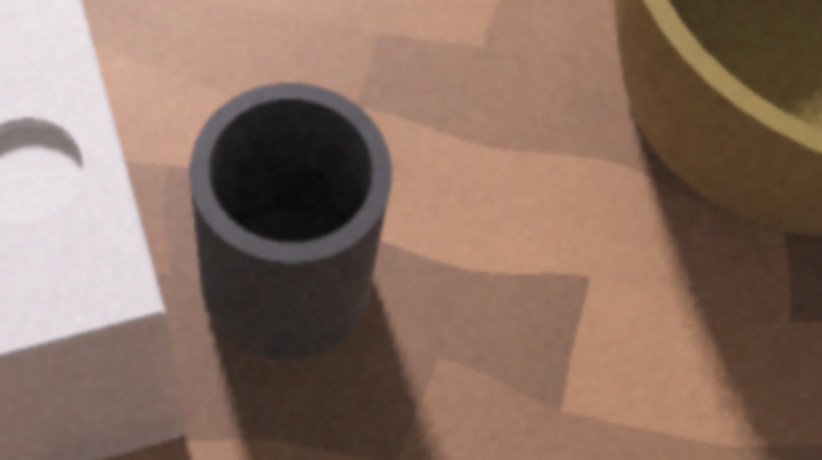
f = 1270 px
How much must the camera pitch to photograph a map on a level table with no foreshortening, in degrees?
26 deg.
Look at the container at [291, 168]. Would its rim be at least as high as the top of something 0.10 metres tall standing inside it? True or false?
False.
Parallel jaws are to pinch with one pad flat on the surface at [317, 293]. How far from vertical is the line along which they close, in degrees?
90 deg.
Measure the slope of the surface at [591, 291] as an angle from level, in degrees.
0 deg.
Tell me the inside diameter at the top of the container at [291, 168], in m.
0.03 metres.
